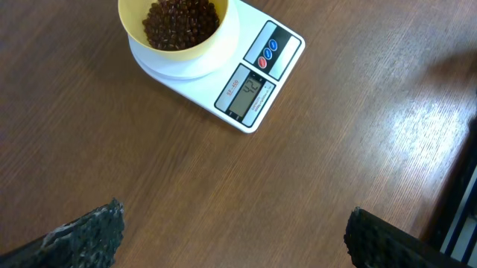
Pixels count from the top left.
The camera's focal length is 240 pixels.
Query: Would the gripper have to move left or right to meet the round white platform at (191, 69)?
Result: That's left.
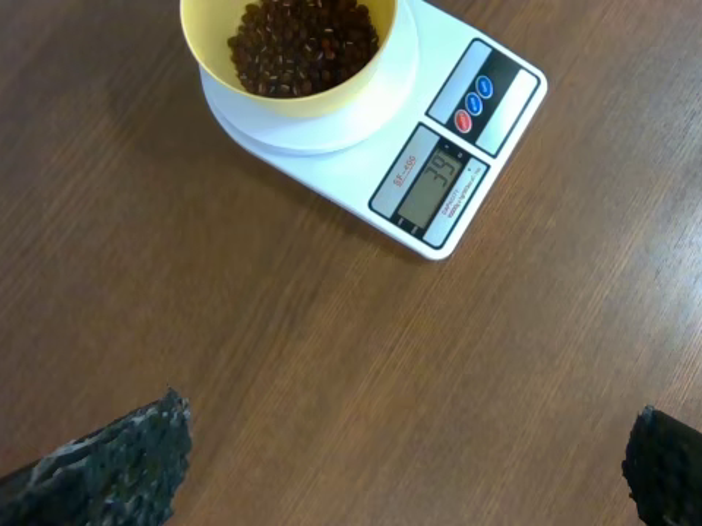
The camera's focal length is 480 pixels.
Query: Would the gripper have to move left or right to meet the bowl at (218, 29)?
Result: That's left.
